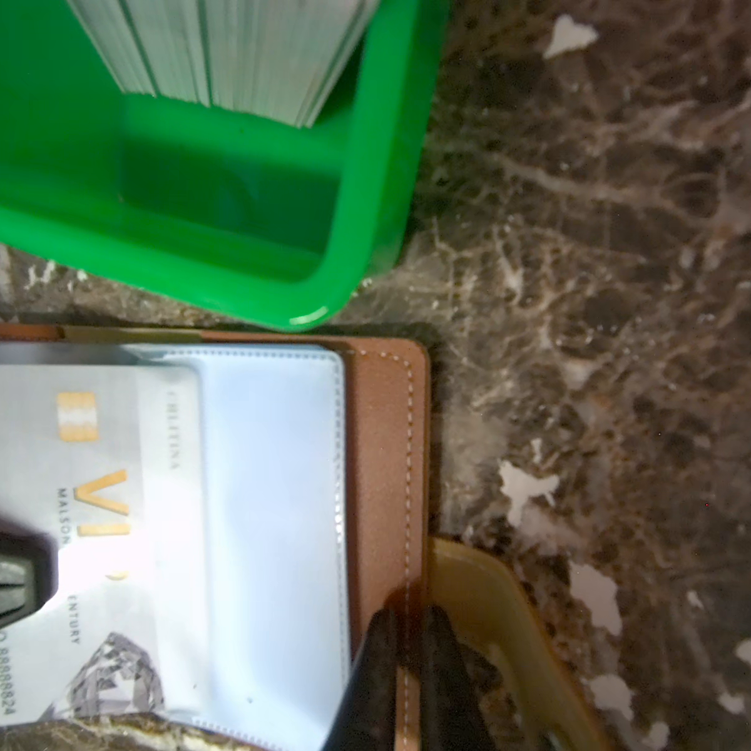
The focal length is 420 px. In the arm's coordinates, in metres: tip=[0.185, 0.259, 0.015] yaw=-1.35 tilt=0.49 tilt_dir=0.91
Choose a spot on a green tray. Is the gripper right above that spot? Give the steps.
Green tray: pixel (3, 163)
Where the gripper would land: (407, 617)
Error right in the picture ≈ -0.074 m
Error up in the picture ≈ 0.095 m
Picture right, in the arm's axes = (cos(yaw), sin(yaw)) = (cos(-1.35), sin(-1.35)) = (0.219, -0.976)
Picture up, in the arm's axes = (-sin(yaw), cos(yaw)) = (0.976, 0.219)
Move = error right * picture right + error up * picture up = -0.074 * (0.219, -0.976) + 0.095 * (0.976, 0.219) = (0.077, 0.093) m
Goal = tip + move = (0.185, 0.259) + (0.077, 0.093) = (0.262, 0.352) m
Distance to move = sqrt(0.077^2 + 0.093^2) = 0.121 m
Lined up (within 0.02 m)? 0.121 >= 0.02, so no
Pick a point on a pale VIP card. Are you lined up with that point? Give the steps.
Pale VIP card: pixel (69, 468)
Where the gripper would land: (407, 617)
Error right in the picture ≈ -0.083 m
Error up in the picture ≈ 0.032 m
Picture right, in the arm's axes = (cos(yaw), sin(yaw)) = (cos(-1.35), sin(-1.35)) = (0.219, -0.976)
Picture up, in the arm's axes = (-sin(yaw), cos(yaw)) = (0.976, 0.219)
Move = error right * picture right + error up * picture up = -0.083 * (0.219, -0.976) + 0.032 * (0.976, 0.219) = (0.013, 0.088) m
Goal = tip + move = (0.185, 0.259) + (0.013, 0.088) = (0.198, 0.347) m
Distance to move = sqrt(0.013^2 + 0.088^2) = 0.089 m
Lined up (within 0.02 m)? 0.089 >= 0.02, so no
